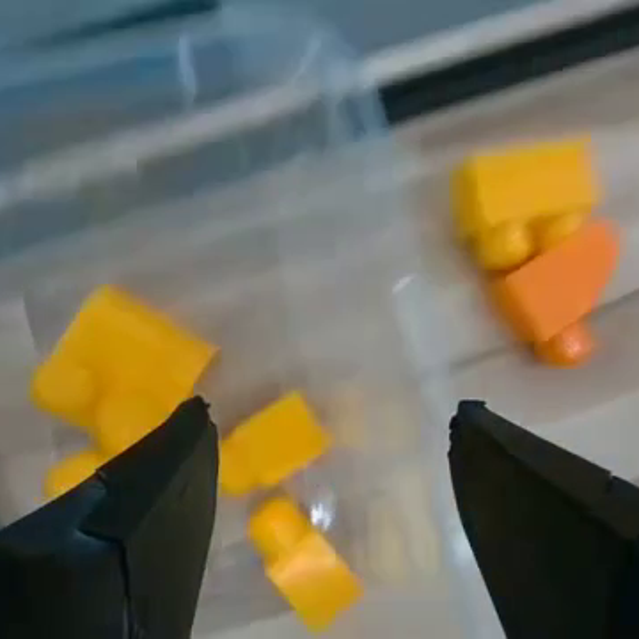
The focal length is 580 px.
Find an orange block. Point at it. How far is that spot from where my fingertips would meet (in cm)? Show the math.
Where the fingertips would meet: at (337, 425), depth: about 11.0 cm
Orange block: at (549, 291), depth: about 28.7 cm
Forward = object depth - fingertip depth = 28.7 - 11.0 = 17.7 cm
Right of the fingertips: about 12.3 cm
Down from the fingertips: about -3.6 cm
Total distance = sqrt(forward^2 + right^2 + down^2) = sqrt(17.7^2 + 12.3^2 + (-3.6)^2) = 21.9 cm
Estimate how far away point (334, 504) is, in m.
0.306
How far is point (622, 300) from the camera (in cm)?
32.1
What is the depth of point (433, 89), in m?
0.312
